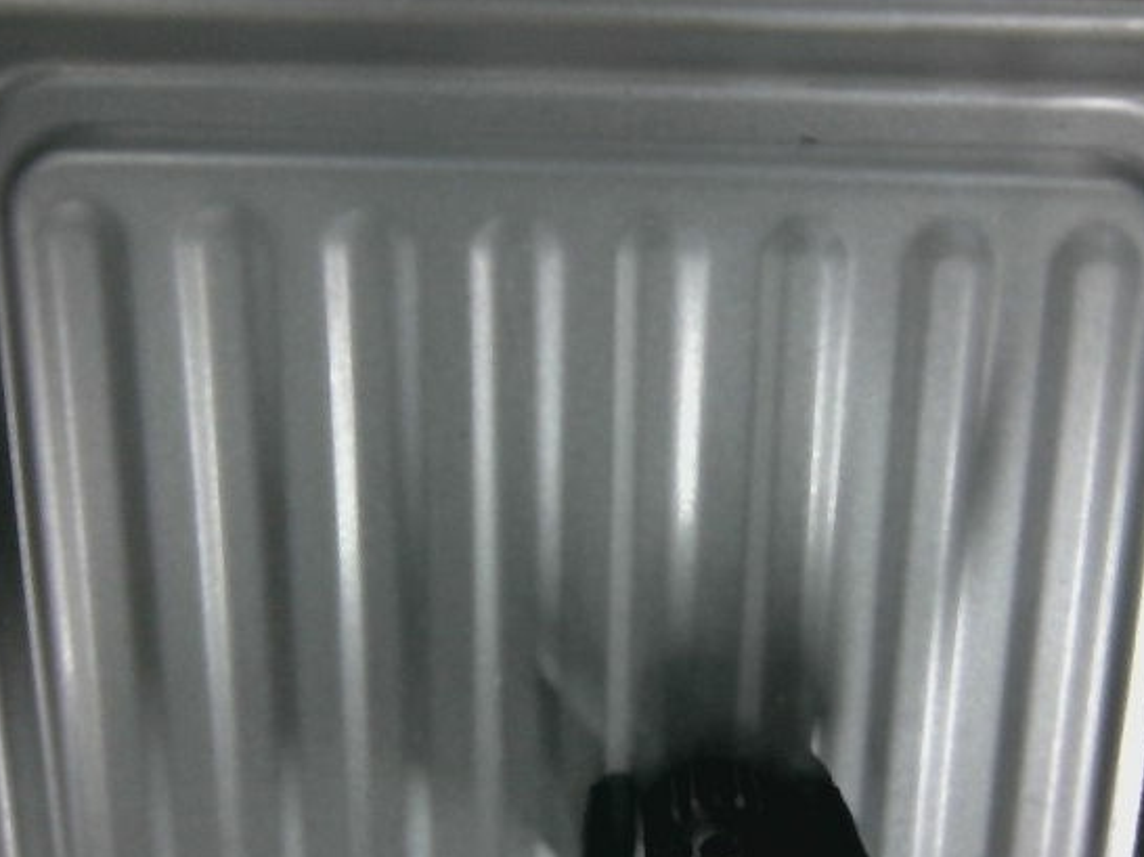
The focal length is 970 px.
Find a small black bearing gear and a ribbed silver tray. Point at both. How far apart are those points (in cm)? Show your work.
Small black bearing gear: at (713, 809), depth ≈ 14.1 cm
Ribbed silver tray: at (503, 403), depth ≈ 14.0 cm
Offset in the image plane ≈ 6.6 cm
Depth offset = 14.1 - 14.0 = 0.1 cm
Distance = √(offset in the image plane² + depth offset²) = √(6.6² + 0.1²) = 6.6 cm
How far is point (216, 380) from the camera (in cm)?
14.0
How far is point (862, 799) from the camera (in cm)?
15.1
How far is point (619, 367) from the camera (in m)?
0.139
